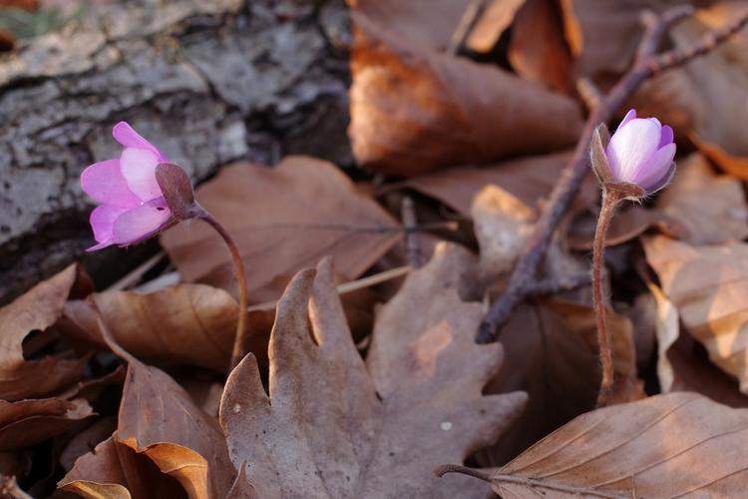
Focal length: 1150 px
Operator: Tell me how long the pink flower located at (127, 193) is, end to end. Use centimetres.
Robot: Around 2.3 cm, longest side.
